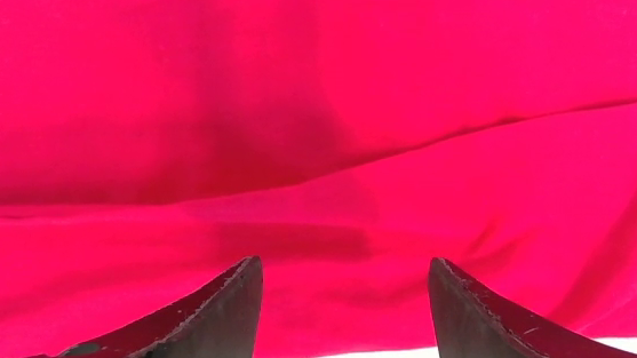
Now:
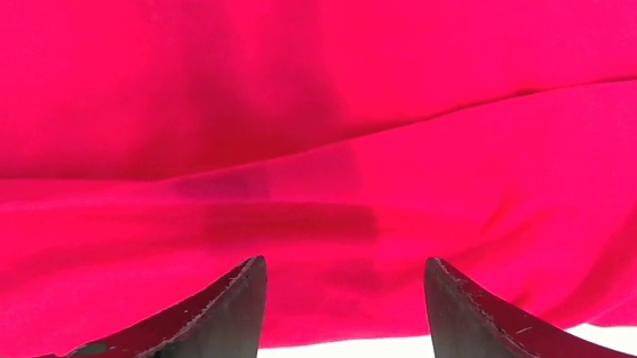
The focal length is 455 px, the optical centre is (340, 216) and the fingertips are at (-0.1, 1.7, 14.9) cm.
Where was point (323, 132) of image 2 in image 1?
[324, 162]
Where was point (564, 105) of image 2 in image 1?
[548, 131]
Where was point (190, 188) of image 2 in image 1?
[197, 210]
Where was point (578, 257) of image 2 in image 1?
[563, 273]
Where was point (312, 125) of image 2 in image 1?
[313, 154]
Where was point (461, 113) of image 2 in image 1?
[452, 141]
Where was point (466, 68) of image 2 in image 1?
[456, 99]
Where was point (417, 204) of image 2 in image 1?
[411, 225]
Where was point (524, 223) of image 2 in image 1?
[512, 241]
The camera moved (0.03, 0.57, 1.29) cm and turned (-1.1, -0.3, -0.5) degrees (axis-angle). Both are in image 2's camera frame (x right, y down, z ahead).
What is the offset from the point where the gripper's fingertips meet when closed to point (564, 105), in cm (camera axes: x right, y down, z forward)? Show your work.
Match in image 1: (548, 131)
Lens distortion: small
Corrected for the turn = (548, 131) rotated by (1.1, 0.3, 0.5) degrees = (552, 124)
Parallax in y = 124 - 105 = 19 px
Pixels from centre = 124 - 216 = -92 px
Depth = (focal length * move down - pixels from centre * move ahead) / parallax = (455 * 0.57 - (-92) * 1.29) / 19 = (259.35 - (-118.68)) / 19 = 378.03 / 19 = 19.9 cm
Right of the camera ≈ 10.0 cm
Down from the camera ≈ -4.9 cm
Offset = (right, down, depth) - fingertips = (10.0, -4.9, 19.9) - (-0.1, 1.7, 14.9) = (10.1, -6.6, 5.0) cm
Between the fingers? no
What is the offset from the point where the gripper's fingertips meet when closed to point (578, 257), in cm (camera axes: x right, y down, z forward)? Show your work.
Match in image 1: (563, 273)
Lens distortion: small
Corrected for the turn = (563, 273) rotated by (1.1, 0.3, 0.5) degrees = (565, 266)
Parallax in x = 565 - 578 = -13 px
Pixels from centre = 565 - 340 = 225 px
Depth = (focal length * move right - pixels from centre * move ahead) / parallax = (455 * 0.03 - 225 * 1.29) / (-13) = (13.65 - 290.25) / (-13) = -276.6 / (-13) = 21.3 cm
Right of the camera ≈ 11.4 cm
Down from the camera ≈ 2.0 cm
Offset = (right, down, depth) - fingertips = (11.4, 2.0, 21.3) - (-0.1, 1.7, 14.9) = (11.5, 0.3, 6.4) cm
Between the fingers? no
